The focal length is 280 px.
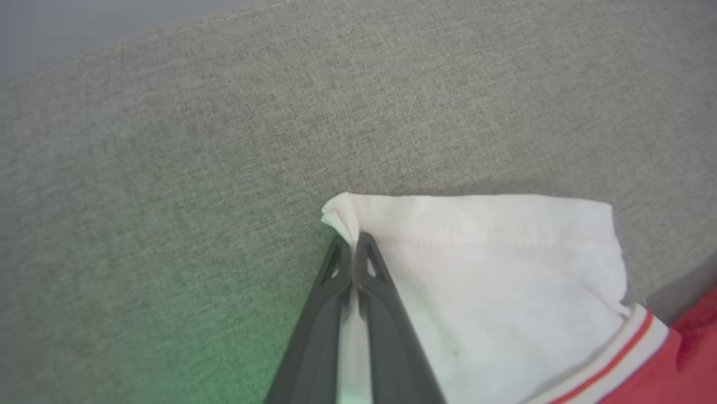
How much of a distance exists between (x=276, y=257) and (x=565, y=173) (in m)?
0.124

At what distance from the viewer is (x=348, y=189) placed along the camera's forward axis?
104mm

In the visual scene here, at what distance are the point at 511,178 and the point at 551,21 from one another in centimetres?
7.8

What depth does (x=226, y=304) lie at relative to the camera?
3.64 inches

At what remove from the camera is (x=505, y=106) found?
118 millimetres

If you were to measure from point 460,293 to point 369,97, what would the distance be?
0.083 meters

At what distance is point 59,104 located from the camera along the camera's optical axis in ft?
0.302

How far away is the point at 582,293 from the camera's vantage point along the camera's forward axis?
0.104 metres

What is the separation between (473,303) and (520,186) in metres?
0.052

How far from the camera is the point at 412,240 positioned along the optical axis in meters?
0.099

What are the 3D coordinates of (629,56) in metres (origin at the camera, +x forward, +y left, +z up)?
(0.128, -0.133, 0.066)

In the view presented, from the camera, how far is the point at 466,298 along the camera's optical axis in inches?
3.92

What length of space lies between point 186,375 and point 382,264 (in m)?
0.076

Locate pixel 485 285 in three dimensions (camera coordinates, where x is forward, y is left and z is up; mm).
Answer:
(101, -47, -35)

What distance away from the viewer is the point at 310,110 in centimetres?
10.6

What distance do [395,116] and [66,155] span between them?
11.9 centimetres

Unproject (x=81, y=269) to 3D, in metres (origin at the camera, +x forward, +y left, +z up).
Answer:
(0.086, 0.092, -0.026)

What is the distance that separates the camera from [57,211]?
87 millimetres
